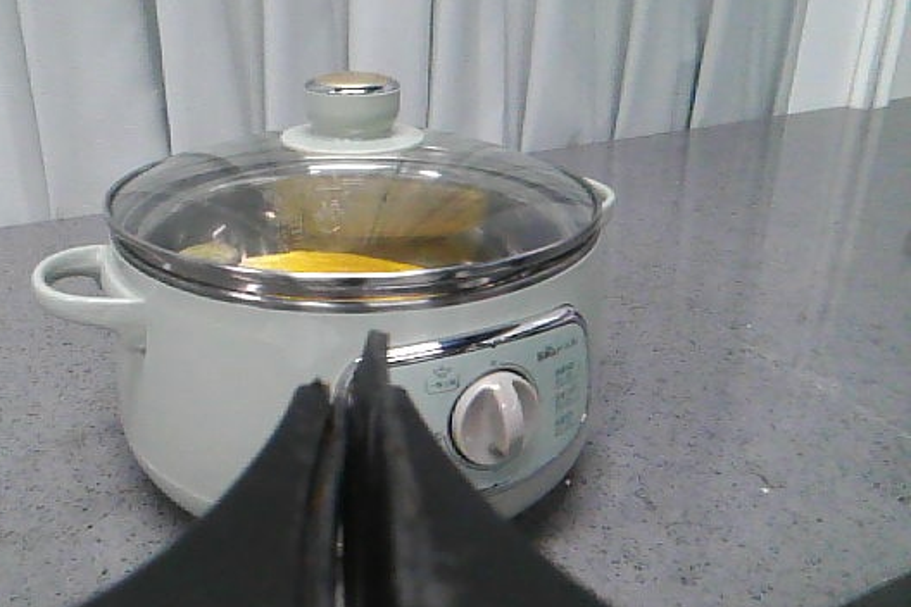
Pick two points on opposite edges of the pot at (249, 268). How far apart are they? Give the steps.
Actual size ≈ 24.5 cm
Opposite edges: (37, 293), (601, 293)
Size in the image = 601 - 37 = 564 px
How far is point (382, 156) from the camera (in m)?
0.388
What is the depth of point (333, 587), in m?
0.090
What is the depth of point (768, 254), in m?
0.692
